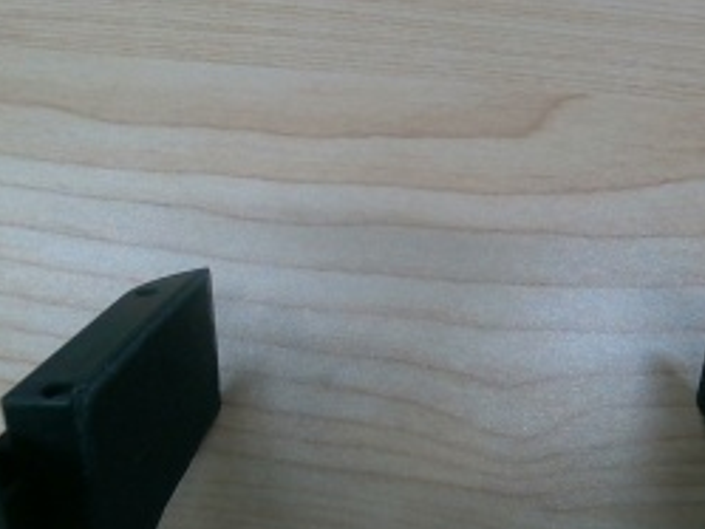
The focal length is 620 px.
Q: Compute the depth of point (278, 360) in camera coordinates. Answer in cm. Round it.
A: 10 centimetres
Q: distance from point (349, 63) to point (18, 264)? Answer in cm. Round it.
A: 8 centimetres
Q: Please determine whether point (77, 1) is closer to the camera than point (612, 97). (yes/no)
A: no
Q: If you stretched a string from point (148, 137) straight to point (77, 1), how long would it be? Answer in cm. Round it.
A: 5 centimetres
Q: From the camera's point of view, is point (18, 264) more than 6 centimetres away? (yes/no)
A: yes
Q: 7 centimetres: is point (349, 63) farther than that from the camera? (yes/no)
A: yes
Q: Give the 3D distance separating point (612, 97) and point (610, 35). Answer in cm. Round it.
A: 2 centimetres
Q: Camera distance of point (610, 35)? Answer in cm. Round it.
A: 14 centimetres
